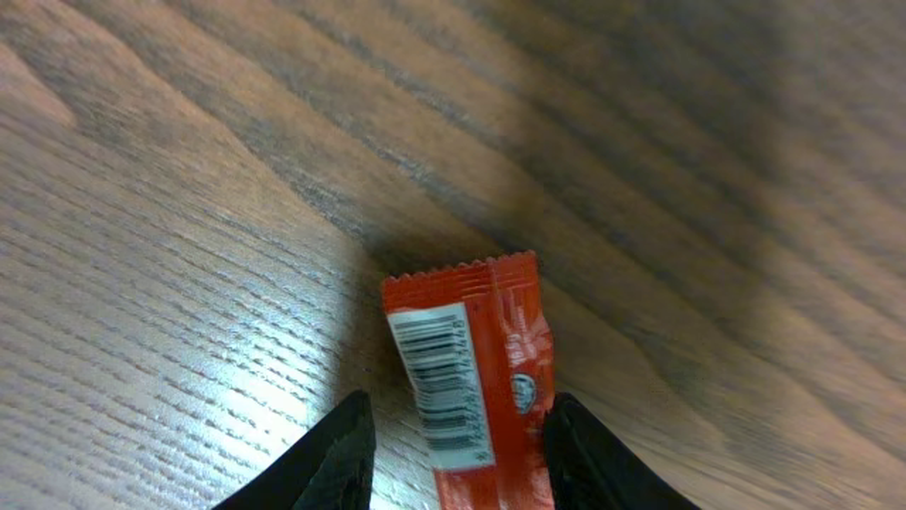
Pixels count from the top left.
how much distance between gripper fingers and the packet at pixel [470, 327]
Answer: Distance is 2.2 centimetres.
